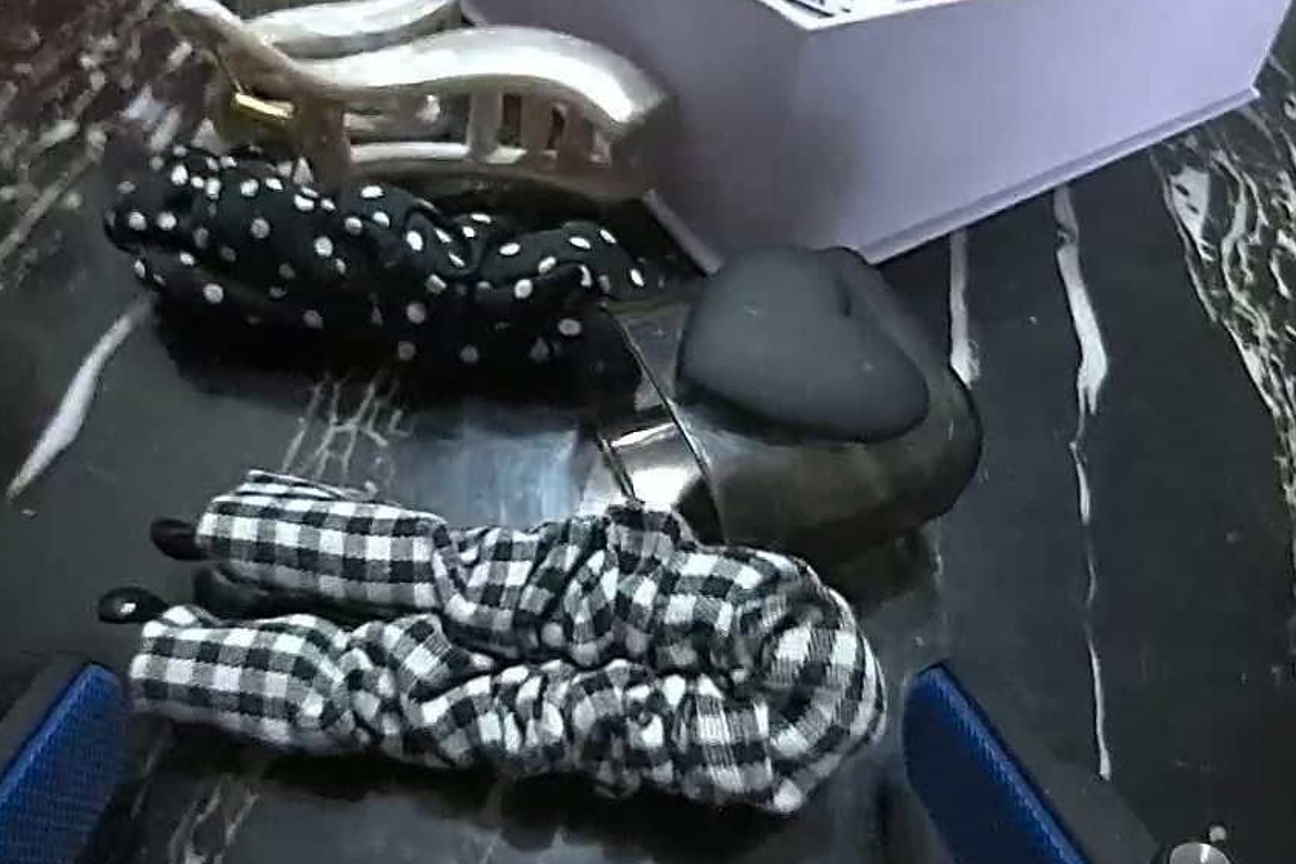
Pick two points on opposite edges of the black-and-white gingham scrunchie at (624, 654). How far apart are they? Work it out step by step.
Physical size ≈ 2.9 cm
Edges: (495, 767), (527, 529)
Size in pixels = √((527 - 495)² + (767 - 529)²) = 240 px
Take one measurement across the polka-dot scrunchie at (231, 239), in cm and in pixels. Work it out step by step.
Physical size ≈ 2.6 cm
Edges: (360, 342), (391, 184)
Size in pixels = √((391 - 360)² + (342 - 184)²) = 161 px
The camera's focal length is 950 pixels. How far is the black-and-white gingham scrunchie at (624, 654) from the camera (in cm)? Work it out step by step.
Depth = focal length × physical size / size in pixels = 950 × 2.9 / 240 = 11.5 cm
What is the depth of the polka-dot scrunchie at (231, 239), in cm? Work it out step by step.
Depth = focal length × physical size / size in pixels = 950 × 2.6 / 161 = 15.3 cm
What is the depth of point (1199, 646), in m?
0.123
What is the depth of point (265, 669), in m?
0.111
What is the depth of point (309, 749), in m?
0.110
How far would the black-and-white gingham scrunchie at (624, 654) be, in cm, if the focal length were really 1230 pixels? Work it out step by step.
Depth = focal length × physical size / size in pixels = 1230 × 2.9 / 240 = 14.9 cm
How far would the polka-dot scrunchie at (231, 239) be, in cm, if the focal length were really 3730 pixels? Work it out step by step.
Depth = focal length × physical size / size in pixels = 3730 × 2.6 / 161 = 60.2 cm
